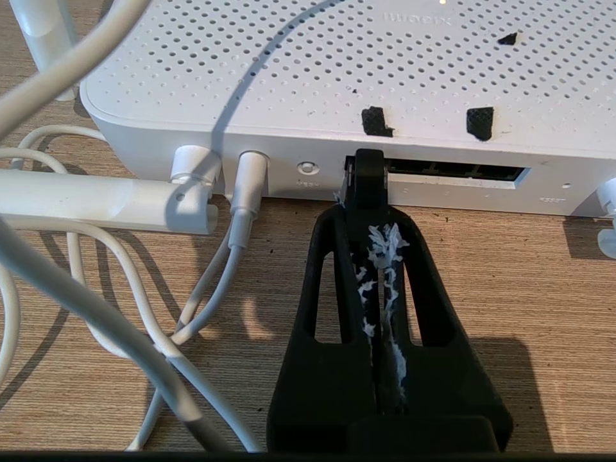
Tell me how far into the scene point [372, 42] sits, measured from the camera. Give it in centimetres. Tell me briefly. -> The depth of point [372, 42] is 12.8 cm.
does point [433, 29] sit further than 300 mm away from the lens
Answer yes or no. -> no
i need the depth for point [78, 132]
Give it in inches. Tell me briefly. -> Along the camera's viewing axis, point [78, 132] is 6.2 in out.
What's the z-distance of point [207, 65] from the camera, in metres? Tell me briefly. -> From where the picture was taken, point [207, 65] is about 0.124 m away.
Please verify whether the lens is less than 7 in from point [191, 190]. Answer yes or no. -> yes
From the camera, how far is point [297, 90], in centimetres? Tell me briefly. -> The distance from the camera to point [297, 90] is 11.9 cm.
